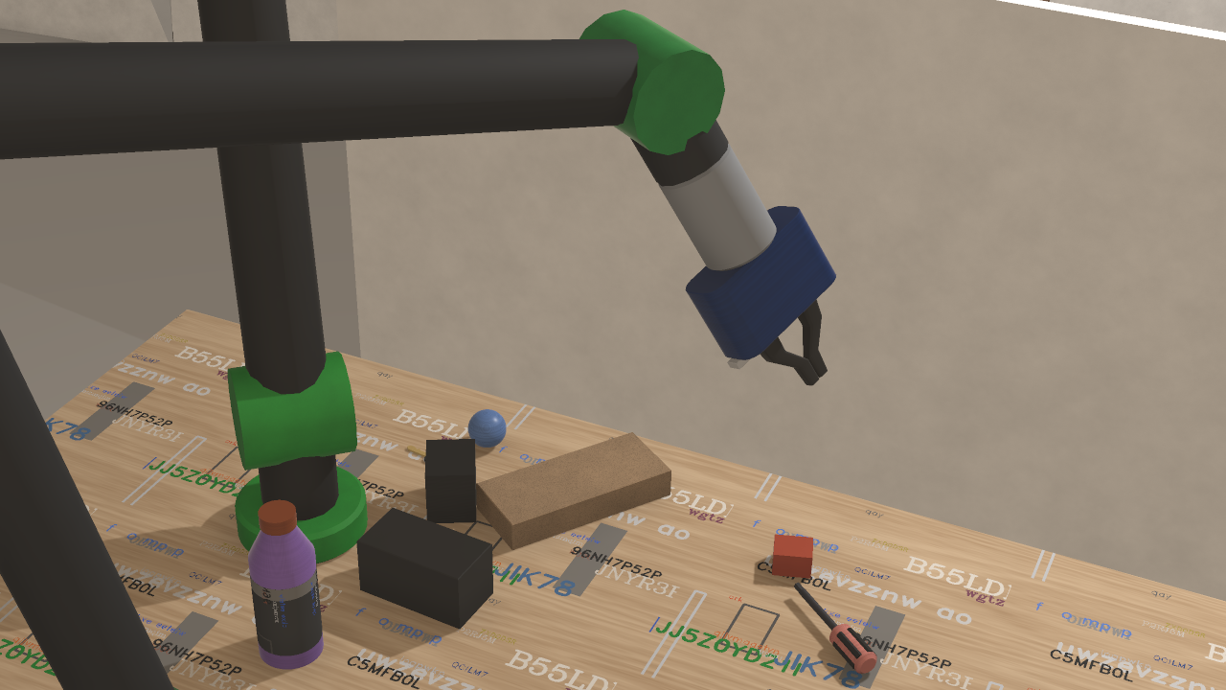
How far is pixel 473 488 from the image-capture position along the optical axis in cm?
162.7

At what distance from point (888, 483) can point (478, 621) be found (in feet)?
2.402

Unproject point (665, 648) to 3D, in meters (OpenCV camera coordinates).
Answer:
(0.044, 0.258, 1.510)

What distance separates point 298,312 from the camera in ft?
4.935

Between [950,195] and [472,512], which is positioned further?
[950,195]

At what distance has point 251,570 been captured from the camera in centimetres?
143.7

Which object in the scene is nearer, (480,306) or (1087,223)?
(1087,223)

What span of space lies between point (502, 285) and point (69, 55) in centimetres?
130.0

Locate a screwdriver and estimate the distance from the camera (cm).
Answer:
(844, 638), 149.3 cm

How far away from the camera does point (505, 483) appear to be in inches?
64.95

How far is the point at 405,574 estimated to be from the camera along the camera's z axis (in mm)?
1524

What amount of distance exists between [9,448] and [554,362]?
4.264 ft

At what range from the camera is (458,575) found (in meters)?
1.498

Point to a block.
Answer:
(792, 556)

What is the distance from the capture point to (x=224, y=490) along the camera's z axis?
1683 millimetres

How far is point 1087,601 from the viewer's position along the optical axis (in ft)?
5.153

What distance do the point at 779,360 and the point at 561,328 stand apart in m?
0.886

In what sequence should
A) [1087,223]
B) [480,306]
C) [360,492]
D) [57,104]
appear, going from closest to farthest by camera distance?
[57,104] < [360,492] < [1087,223] < [480,306]

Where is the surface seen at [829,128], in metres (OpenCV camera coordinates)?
(0.234, -0.233, 1.912)
